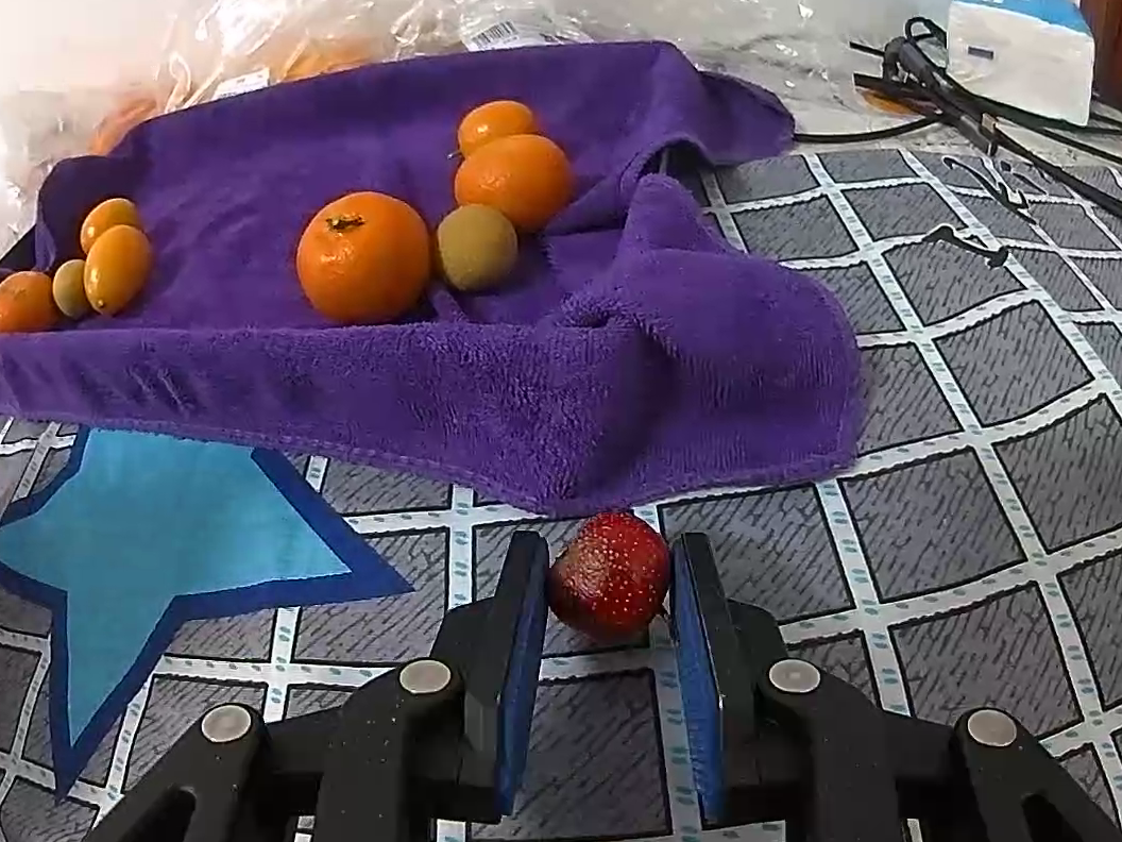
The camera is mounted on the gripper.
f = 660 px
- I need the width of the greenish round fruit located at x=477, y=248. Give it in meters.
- about 0.025 meters
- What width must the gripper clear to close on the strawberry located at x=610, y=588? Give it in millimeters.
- about 21 millimeters
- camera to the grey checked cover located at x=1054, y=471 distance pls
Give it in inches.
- about 5.2 inches
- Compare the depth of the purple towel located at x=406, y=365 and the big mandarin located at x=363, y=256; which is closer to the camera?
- the purple towel
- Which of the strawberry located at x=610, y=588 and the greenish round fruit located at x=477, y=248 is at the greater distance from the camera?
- the greenish round fruit
